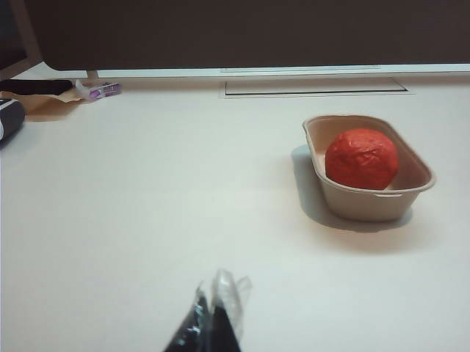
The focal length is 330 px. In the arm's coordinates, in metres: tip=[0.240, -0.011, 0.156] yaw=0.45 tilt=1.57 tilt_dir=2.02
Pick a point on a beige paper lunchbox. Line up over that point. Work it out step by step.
Beige paper lunchbox: at (367, 204)
Going straight down, the gripper lands: below the image
Offset right in the image ≈ 0.124 m
Offset up in the image ≈ 0.203 m
Image right, in the arm's axes = (cos(yaw), sin(yaw)) = (cos(0.45), sin(0.45)) = (0.900, 0.435)
Image up, in the arm's axes = (-sin(yaw), cos(yaw)) = (-0.435, 0.900)
Move = offset right × image right + offset up × image up = 0.124 × (0.900, 0.435) + 0.203 × (-0.435, 0.900) = (0.023, 0.237) m
New position = tip + move = (0.240, -0.011) + (0.023, 0.237) = (0.263, 0.226) m
Length of the move = √(0.023² + 0.237²) = 0.238 m
Lined up to begin with (within 0.02 m)? 0.238 ≥ 0.02, so no
